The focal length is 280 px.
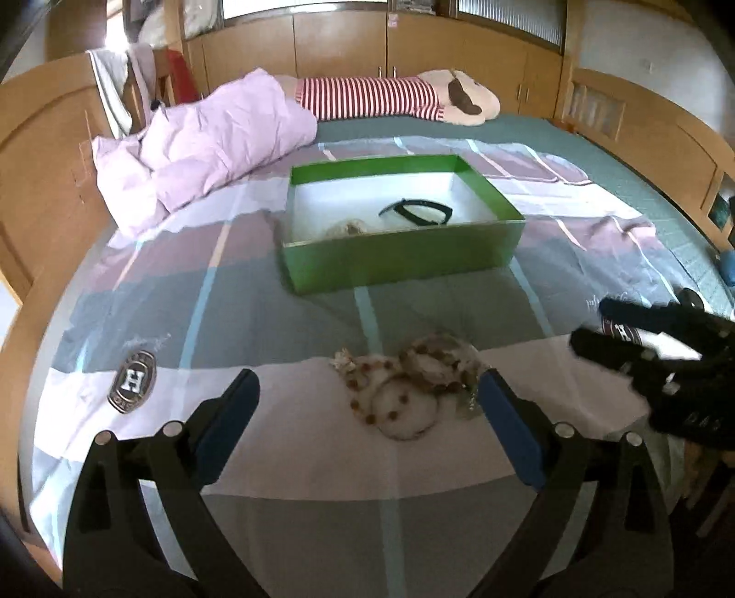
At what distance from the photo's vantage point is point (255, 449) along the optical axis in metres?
0.194

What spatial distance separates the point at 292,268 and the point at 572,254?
0.379 meters

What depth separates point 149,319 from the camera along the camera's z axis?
0.282m

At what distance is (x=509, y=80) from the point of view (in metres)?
1.008

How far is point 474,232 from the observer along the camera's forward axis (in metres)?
0.285

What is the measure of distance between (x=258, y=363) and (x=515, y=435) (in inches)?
9.21

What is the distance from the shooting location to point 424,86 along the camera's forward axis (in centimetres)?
83.1

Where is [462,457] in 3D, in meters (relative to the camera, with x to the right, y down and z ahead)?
(0.076, 0.134, 0.190)

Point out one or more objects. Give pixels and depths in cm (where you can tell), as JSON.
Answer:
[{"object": "striped plush toy", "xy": [394, 99], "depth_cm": 83.8}, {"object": "pale watch", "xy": [347, 227]}, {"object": "pink duvet", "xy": [206, 142], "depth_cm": 45.2}, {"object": "green box", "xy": [399, 257], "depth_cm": 29.2}, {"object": "black watch", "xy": [415, 212], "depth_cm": 40.8}]

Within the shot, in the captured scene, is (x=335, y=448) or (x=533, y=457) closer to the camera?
(x=533, y=457)

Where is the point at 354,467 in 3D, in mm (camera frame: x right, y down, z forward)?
(-10, 136, 189)

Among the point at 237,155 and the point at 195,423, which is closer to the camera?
the point at 195,423

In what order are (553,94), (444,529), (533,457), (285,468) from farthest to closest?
(553,94) → (285,468) → (444,529) → (533,457)

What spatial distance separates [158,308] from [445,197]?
0.472 meters

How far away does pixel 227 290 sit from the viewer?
316 mm

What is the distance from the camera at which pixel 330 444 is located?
0.663 ft

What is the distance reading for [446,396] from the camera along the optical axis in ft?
0.749

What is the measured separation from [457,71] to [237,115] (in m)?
0.866
